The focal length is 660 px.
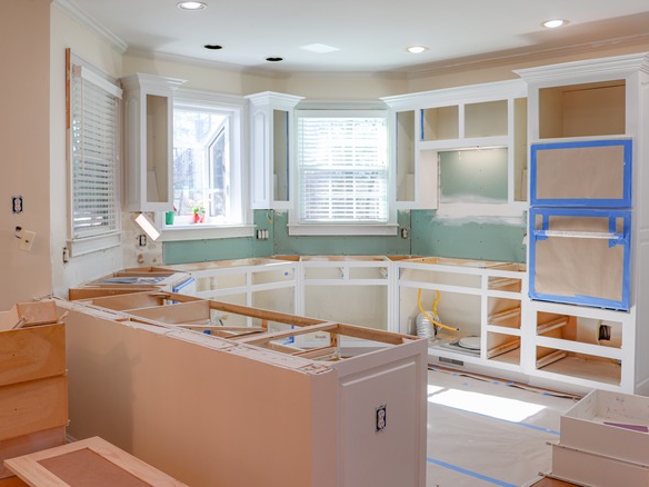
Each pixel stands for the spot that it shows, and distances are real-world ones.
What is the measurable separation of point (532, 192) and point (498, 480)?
7.18ft

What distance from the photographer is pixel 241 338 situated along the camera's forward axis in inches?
105

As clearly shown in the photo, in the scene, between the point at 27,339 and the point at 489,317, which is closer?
the point at 27,339

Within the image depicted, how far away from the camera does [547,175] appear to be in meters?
4.65

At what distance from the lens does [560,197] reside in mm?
4590

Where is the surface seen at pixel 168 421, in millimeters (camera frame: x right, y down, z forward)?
(-610, 698, 2594)

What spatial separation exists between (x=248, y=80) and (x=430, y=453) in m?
3.75

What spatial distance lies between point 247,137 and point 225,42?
1.12 metres

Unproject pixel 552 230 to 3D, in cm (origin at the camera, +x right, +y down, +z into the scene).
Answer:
(164, -9, 465)

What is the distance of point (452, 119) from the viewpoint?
18.8ft

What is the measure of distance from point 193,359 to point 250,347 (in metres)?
0.22

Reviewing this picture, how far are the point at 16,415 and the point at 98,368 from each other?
0.54 m

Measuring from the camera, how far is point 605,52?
16.1 feet

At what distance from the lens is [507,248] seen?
18.2 ft

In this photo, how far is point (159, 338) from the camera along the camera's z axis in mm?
2631

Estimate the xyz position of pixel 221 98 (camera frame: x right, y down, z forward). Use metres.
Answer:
(-0.90, -1.27, 5.79)

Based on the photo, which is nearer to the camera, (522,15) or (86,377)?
(86,377)

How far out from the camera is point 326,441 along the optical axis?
203cm

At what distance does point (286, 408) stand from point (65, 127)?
276cm

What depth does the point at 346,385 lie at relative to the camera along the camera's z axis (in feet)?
6.90

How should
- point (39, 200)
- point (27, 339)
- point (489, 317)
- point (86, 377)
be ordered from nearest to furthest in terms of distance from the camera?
1. point (27, 339)
2. point (86, 377)
3. point (39, 200)
4. point (489, 317)

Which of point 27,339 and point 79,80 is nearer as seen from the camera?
point 27,339

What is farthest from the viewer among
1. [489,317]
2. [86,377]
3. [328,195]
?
[328,195]
